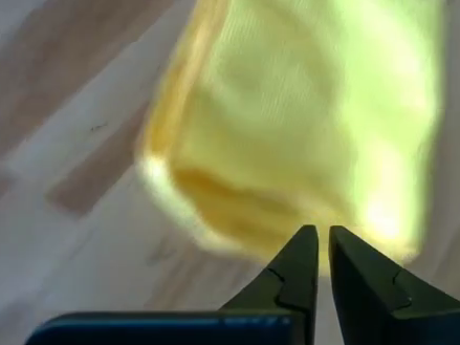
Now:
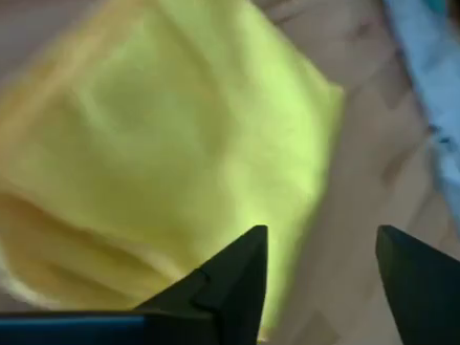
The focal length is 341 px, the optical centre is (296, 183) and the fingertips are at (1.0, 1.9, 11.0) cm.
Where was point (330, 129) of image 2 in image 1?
[437, 40]
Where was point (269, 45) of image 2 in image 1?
out of view
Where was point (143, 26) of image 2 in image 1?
[236, 3]
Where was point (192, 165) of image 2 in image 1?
[311, 118]
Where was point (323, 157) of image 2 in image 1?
[435, 71]
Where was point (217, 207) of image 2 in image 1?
[340, 148]
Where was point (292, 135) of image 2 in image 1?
[397, 60]
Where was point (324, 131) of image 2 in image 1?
[430, 44]
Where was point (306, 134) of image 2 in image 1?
[412, 53]
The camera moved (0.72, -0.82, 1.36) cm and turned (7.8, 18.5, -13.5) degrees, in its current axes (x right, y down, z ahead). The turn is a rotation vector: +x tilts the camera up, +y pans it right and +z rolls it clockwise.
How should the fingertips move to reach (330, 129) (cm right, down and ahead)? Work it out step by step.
Match in image 1: (437, 40)
Lens distortion: small
Corrected for the turn = (437, 40) rotated by (-7.8, -18.5, 13.5) degrees = (338, 121)
Parallax in x = 338 - 330 = 8 px, too small to triangulate
Depth ≈ 26.9 cm
Right of the camera = (x - centre x) * depth / focal length = (330 - 296) * 26.9 / 341 = 2.7 cm
Down from the camera = (y - centre y) * depth / focal length = (129 - 183) * 26.9 / 341 = -4.3 cm
From the fingertips = (right, down, depth) - fingertips = (2.7, -4.3, 26.9) - (1.0, 1.9, 11.0) = (1.7, -6.2, 15.9) cm
Between the fingers? no
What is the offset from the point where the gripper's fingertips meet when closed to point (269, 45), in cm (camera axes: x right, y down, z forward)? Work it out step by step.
Match in image 1: out of view, so can't triangulate
Depth ≈ 23.6 cm
Right of the camera = (x - centre x) * depth / focal length = (269 - 296) * 23.6 / 341 = -1.9 cm
Down from the camera = (y - centre y) * depth / focal length = (45 - 183) * 23.6 / 341 = -9.6 cm
From the fingertips = (right, down, depth) - fingertips = (-1.9, -9.6, 23.6) - (1.0, 1.9, 11.0) = (-2.9, -11.5, 12.6) cm
Between the fingers? no
